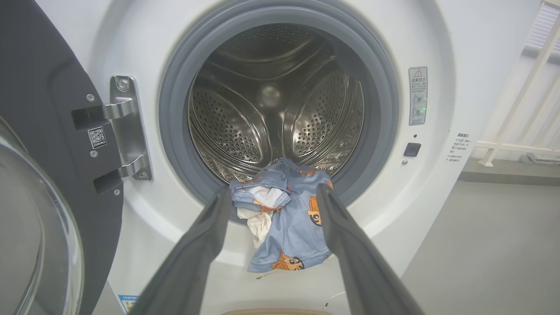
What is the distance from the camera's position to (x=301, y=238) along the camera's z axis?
0.321 meters

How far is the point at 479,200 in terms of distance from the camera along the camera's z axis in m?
1.176

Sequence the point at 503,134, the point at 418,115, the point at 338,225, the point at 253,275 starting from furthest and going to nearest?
the point at 503,134, the point at 253,275, the point at 418,115, the point at 338,225

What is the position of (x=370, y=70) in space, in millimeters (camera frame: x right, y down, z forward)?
(114, -126, 268)

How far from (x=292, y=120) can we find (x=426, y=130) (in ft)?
1.258

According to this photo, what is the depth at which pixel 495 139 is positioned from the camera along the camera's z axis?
1343mm

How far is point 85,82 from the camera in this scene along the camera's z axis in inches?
7.56

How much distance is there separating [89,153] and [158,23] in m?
0.155

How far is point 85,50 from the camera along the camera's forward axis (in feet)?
0.689

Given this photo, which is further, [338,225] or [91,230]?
[91,230]

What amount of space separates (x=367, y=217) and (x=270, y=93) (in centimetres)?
41.9

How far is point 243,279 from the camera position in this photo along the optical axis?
15.88 inches

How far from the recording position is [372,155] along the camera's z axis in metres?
0.331

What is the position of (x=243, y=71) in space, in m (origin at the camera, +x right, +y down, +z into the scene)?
(-0.102, -0.262, 0.565)

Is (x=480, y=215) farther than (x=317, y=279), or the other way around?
(x=480, y=215)

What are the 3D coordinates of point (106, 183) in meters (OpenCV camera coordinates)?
(-0.202, 0.017, 0.239)

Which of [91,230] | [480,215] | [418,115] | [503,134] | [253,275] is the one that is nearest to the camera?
[91,230]

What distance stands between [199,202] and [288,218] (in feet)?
0.466

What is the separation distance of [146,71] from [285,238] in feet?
0.935

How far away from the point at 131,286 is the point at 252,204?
29.0cm

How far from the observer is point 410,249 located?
41.8 centimetres

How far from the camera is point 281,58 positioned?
1.791 feet

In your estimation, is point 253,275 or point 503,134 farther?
point 503,134
